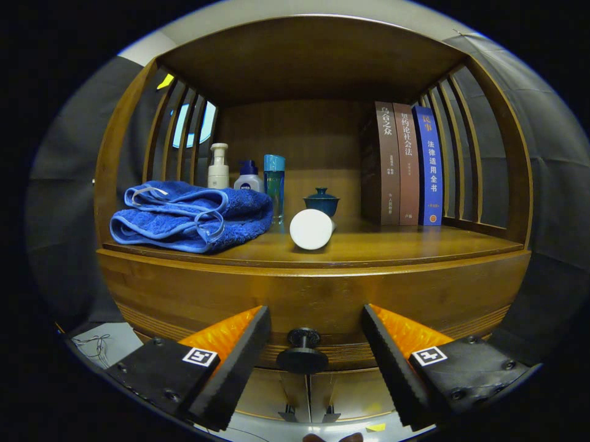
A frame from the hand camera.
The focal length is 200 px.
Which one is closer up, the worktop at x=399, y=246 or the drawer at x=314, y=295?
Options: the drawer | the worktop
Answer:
the drawer
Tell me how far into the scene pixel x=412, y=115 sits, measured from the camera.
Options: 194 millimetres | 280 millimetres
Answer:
280 millimetres
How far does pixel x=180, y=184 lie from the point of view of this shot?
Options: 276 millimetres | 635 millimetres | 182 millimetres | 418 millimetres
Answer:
276 millimetres
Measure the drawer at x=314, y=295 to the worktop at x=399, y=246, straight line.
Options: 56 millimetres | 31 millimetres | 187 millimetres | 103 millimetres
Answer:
103 millimetres
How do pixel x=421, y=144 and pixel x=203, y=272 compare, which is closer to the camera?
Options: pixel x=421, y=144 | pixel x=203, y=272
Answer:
pixel x=203, y=272
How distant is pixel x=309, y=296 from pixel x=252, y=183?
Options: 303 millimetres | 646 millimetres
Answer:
303 millimetres
